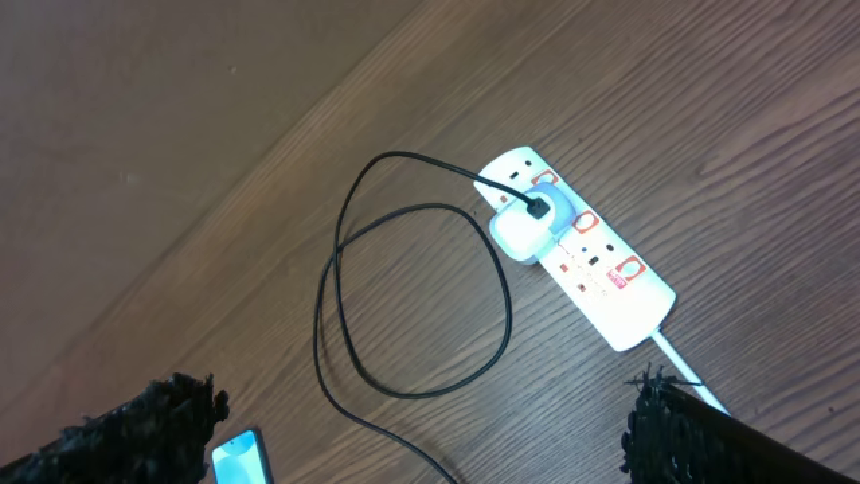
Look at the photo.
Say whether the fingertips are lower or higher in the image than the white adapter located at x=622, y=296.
Lower.

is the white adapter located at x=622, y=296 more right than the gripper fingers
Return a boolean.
True

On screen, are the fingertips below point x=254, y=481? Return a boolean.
False.

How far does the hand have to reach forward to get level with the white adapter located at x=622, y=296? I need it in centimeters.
Approximately 23 centimeters.

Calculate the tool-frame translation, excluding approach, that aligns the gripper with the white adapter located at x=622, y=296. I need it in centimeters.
16 centimeters to the right, 12 centimeters down.

